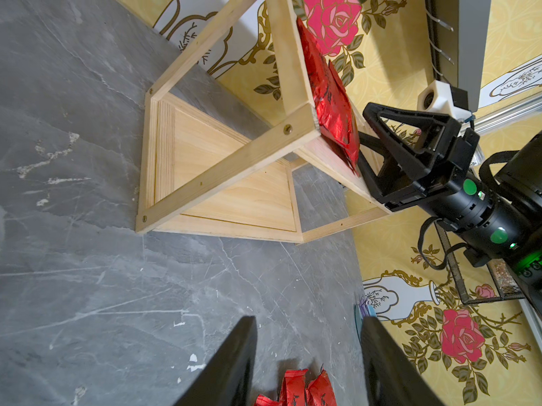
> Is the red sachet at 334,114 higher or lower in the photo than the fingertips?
Higher.
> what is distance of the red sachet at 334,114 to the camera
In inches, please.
6.9 in.
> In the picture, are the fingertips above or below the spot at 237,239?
Below.
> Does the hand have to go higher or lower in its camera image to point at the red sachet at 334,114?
Up.
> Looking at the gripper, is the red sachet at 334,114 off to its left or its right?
Right.
